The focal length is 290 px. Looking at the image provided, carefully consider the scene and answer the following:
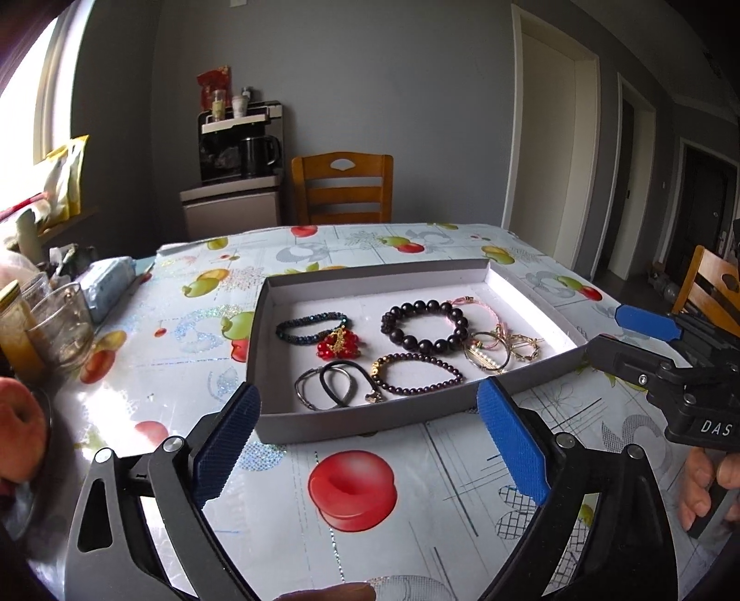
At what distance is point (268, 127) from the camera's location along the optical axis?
1059 mm

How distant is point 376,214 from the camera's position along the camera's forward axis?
1.20 m

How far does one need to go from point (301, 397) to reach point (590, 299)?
442 millimetres

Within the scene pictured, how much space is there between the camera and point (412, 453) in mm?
175

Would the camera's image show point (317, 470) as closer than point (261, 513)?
No

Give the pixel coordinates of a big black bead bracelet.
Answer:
[419, 306]

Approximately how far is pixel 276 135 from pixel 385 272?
1.15m

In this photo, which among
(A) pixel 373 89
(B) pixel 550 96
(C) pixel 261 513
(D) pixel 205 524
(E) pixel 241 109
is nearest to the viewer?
(D) pixel 205 524

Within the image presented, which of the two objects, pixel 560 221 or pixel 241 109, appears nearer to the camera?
pixel 241 109

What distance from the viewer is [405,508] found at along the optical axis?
140 millimetres

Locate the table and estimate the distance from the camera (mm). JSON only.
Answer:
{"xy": [352, 245], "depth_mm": 501}

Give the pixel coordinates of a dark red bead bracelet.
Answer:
(416, 391)

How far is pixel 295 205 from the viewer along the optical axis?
1.10 metres

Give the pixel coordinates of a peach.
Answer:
(21, 430)

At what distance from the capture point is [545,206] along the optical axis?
1834 mm

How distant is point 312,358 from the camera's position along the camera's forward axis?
0.25 metres

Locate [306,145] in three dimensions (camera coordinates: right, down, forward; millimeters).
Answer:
(-306, -770, 1196)

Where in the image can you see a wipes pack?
(109, 282)

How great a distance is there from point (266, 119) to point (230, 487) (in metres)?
1.27

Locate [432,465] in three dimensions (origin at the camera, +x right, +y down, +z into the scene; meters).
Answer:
(0.042, 0.108, 0.167)

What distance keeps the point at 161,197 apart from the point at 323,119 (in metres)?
0.93

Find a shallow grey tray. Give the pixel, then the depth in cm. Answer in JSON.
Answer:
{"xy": [352, 419], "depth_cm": 17.1}

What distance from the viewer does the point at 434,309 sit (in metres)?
0.31
